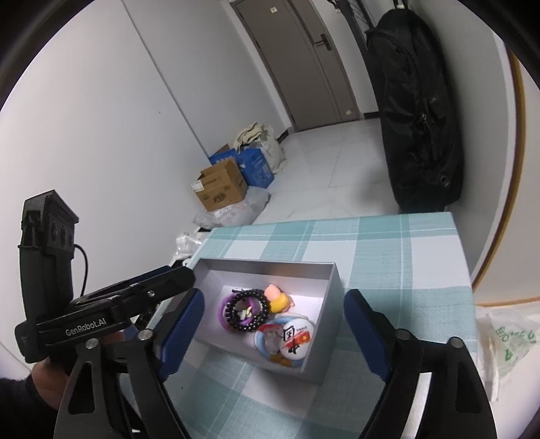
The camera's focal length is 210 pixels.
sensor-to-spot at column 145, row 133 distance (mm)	912
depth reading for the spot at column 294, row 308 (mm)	223
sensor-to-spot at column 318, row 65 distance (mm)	1652
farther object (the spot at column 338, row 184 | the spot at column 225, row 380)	spot at column 338, row 184
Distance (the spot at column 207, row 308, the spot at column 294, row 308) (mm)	127
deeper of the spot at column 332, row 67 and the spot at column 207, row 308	spot at column 332, row 67
